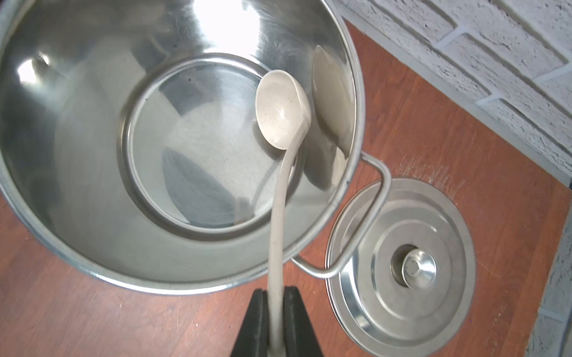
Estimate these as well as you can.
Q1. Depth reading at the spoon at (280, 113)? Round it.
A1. 10 inches

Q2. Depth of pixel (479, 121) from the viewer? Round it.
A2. 17 inches

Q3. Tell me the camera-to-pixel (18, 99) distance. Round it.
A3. 6 inches

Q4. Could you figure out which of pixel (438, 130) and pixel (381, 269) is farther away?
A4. Pixel (438, 130)

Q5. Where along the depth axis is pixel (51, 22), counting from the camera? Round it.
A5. 6 inches

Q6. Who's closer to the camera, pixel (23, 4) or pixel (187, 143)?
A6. Pixel (23, 4)

